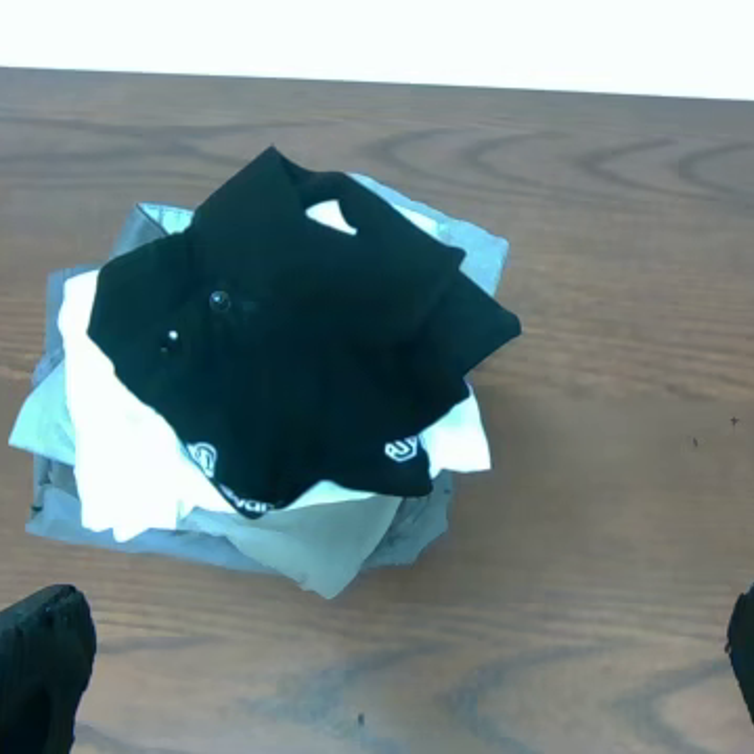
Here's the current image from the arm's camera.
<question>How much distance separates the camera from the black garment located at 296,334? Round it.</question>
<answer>37 cm</answer>
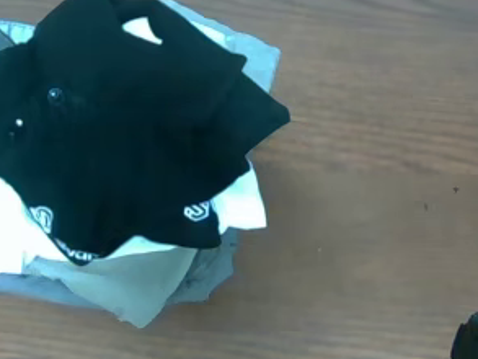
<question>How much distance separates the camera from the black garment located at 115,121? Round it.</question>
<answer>37 cm</answer>
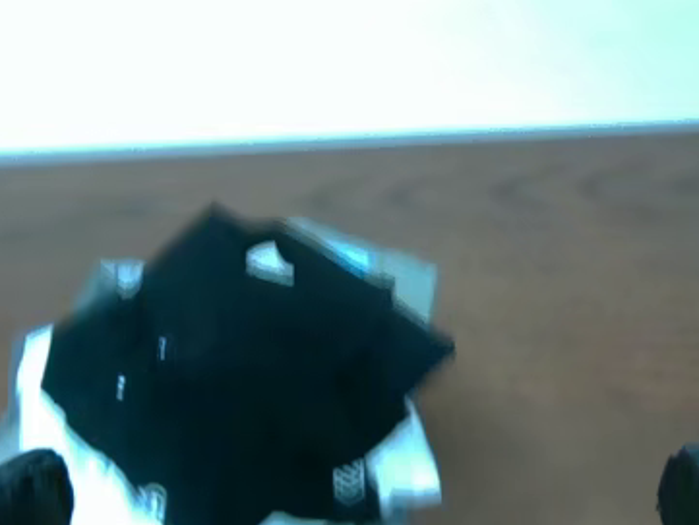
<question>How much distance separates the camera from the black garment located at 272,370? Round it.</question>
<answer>36 cm</answer>
